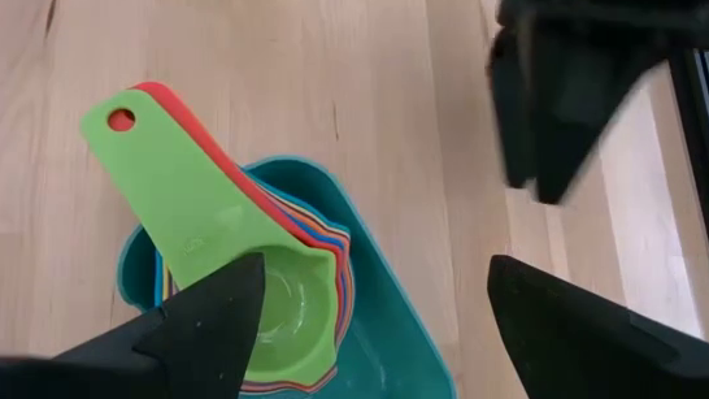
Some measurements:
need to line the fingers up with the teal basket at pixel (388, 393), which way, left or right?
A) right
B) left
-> A
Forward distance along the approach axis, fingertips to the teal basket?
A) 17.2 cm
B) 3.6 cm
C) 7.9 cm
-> C
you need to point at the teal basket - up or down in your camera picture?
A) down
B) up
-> A
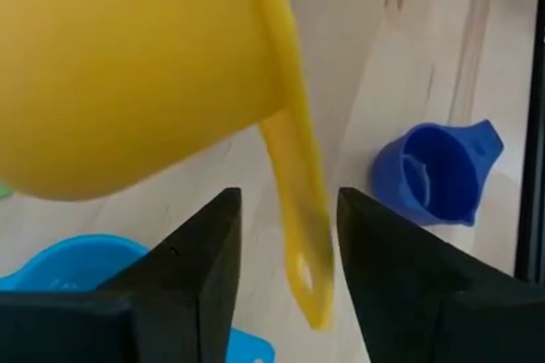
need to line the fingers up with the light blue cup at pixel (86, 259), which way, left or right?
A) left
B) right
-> A
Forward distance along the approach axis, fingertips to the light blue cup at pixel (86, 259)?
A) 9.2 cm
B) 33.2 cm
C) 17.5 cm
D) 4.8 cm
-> A
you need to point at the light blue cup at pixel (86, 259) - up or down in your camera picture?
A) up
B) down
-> B
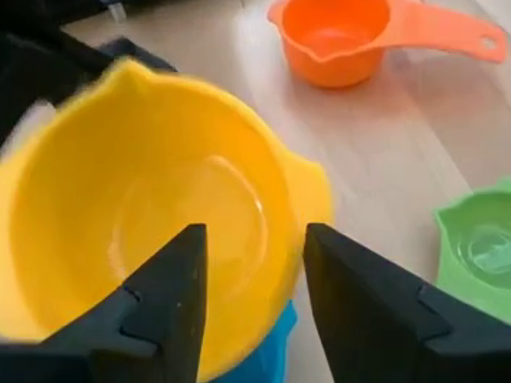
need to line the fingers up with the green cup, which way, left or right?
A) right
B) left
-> A
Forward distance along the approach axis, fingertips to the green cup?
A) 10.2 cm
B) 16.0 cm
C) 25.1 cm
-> A
